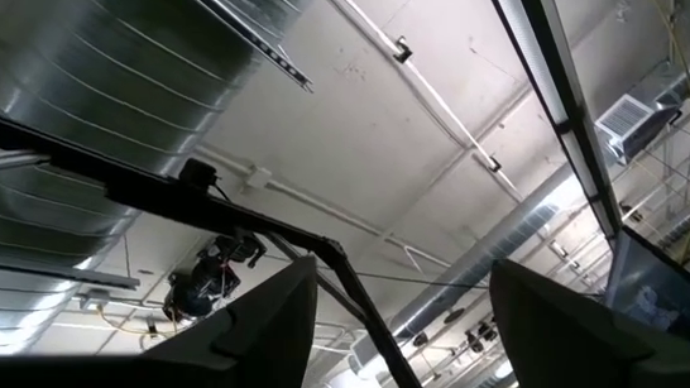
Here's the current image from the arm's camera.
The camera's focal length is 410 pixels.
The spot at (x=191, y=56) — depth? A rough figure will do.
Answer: 1.46 meters
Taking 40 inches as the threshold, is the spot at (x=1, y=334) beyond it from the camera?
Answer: yes
